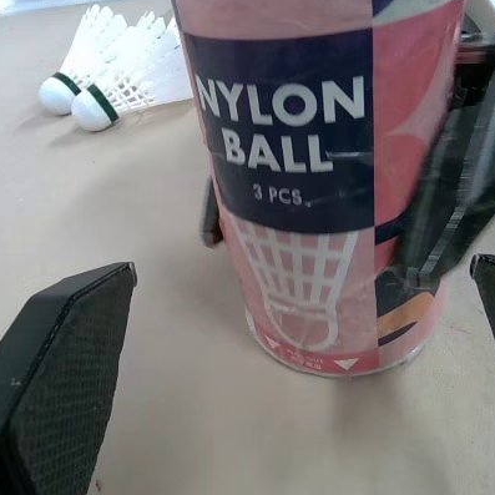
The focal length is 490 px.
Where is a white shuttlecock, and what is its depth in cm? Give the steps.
Position in the image: (101, 29)
Edges: (52, 112), (113, 12)
Apparent size = √((113 − 52)² + (112 − 12)²) = 117 px
Physical size ≈ 8.1 cm
Depth = focal length × physical size ÷ apparent size = 490 × 8.1 ÷ 117 = 33.9 cm
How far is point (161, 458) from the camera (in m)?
0.118
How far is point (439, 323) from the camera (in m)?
0.141
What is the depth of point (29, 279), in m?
0.185
